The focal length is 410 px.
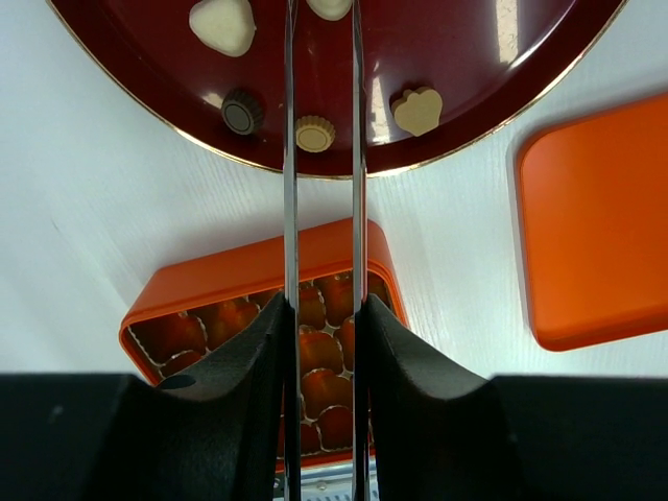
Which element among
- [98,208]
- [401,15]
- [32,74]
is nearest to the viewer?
[401,15]

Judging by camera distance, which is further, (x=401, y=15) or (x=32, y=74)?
(x=32, y=74)

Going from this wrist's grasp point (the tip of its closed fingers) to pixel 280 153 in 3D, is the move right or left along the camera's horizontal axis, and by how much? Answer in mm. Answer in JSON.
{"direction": "left", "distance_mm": 29}

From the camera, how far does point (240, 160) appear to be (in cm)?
23.4

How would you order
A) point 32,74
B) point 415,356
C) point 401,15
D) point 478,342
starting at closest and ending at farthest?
1. point 415,356
2. point 401,15
3. point 32,74
4. point 478,342

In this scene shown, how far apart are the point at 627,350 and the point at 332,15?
1.141ft

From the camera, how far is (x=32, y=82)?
23.8 cm

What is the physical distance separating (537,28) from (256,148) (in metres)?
0.166

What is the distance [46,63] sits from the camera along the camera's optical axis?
0.763ft

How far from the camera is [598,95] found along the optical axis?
0.236 metres

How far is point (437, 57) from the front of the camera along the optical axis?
22.4 cm

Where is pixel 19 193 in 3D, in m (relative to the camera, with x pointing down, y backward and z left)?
(-0.040, -0.276, 0.215)

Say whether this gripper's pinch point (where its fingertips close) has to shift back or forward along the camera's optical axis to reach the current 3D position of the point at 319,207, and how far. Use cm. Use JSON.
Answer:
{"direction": "forward", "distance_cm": 12.8}

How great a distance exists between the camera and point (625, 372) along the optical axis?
0.355 m

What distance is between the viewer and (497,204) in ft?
0.899

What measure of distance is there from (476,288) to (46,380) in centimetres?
30.7

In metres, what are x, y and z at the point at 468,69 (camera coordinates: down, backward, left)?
(-0.102, -0.227, -0.074)

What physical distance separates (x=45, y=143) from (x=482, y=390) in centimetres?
30.6

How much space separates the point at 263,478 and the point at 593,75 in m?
0.264

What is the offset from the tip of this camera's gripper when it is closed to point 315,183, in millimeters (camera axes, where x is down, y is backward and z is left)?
(-64, -119, 9)

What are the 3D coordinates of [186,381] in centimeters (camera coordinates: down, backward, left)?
(2.3, -7.3, 2.6)

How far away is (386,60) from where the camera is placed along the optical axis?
0.225 meters

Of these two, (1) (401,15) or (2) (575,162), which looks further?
(2) (575,162)

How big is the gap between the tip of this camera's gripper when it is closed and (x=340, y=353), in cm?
15.2

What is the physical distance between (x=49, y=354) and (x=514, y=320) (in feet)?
1.300

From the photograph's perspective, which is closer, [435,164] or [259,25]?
[259,25]

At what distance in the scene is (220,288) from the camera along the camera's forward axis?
0.252 meters
